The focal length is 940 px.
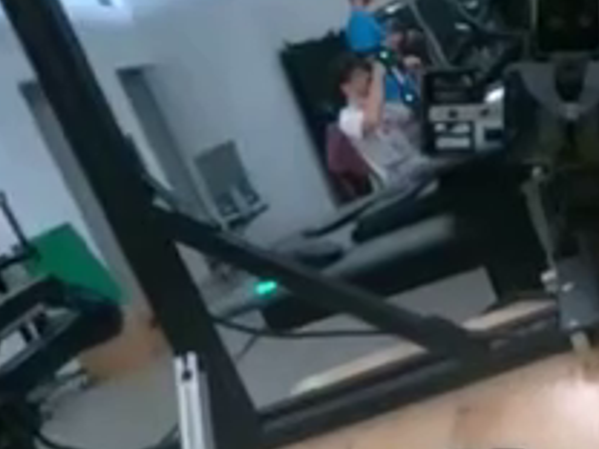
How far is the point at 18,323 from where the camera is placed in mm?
935

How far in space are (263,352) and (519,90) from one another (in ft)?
1.51

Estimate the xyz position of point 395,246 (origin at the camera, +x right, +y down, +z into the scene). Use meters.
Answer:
(0.127, 0.029, 1.206)

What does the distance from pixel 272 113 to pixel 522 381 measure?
4.76 m

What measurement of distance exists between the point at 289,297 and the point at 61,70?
28.7cm

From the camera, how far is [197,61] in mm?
5448

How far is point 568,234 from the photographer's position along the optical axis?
76.9 cm

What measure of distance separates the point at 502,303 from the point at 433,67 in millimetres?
371

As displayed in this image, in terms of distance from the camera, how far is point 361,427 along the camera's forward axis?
799 mm

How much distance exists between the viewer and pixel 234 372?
84.8 cm

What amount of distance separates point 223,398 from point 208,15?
4.80 m

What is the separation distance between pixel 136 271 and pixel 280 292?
13.9 cm

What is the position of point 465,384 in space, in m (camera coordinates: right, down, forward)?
(0.144, 0.138, 0.788)

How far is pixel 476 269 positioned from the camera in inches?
45.79

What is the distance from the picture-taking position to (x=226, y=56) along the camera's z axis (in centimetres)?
544.4

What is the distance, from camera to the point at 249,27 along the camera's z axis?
214.10 inches

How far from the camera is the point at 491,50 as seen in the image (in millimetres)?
610

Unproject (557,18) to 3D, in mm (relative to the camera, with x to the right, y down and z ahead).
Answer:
(160, -126, 576)
